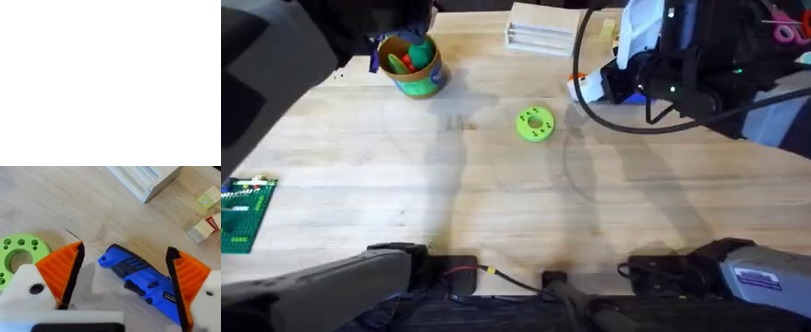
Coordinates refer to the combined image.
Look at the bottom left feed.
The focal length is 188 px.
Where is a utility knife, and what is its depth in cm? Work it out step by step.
Location: (139, 279)
Opposite edges: (138, 294), (155, 269)
Apparent size = √((155 − 138)² + (294 − 269)²) = 30 px
Physical size ≈ 4.7 cm
Depth = focal length × physical size / apparent size = 188 × 4.7 / 30 = 29.5 cm
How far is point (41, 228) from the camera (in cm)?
31.7
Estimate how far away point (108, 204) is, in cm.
35.5
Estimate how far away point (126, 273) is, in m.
0.286
